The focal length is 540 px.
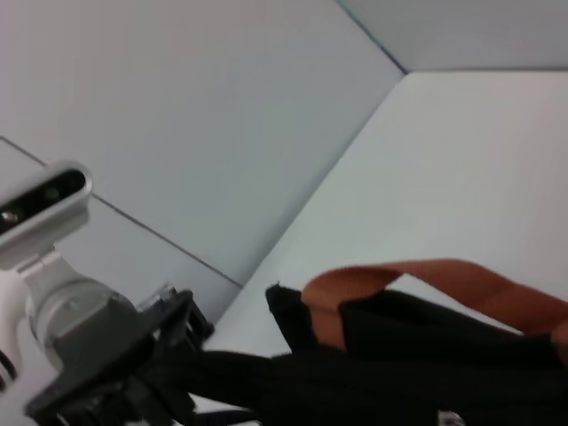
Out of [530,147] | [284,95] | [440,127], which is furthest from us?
[284,95]

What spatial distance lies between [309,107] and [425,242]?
0.319 m

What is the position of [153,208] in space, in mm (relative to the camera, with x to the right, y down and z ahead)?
(-188, -9, 743)

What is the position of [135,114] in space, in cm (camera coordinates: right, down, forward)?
(-20.1, -13.0, 70.0)

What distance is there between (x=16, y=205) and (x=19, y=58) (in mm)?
398

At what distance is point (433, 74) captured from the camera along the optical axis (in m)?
0.747

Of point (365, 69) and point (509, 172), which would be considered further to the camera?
point (365, 69)

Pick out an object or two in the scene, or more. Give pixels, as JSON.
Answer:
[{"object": "strap", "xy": [427, 275]}]

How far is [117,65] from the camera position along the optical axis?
67.7 cm

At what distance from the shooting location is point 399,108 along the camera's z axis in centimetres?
76.3

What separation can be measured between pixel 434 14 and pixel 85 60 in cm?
42.1

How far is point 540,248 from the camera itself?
0.448 m

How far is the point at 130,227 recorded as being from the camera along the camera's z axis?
73.7cm

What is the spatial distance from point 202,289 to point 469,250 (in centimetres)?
43.0

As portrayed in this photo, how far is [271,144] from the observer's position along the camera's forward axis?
783mm

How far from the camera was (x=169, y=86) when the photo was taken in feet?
2.321

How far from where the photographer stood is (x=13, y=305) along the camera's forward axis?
0.434 m

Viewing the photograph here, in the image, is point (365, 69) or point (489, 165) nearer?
point (489, 165)
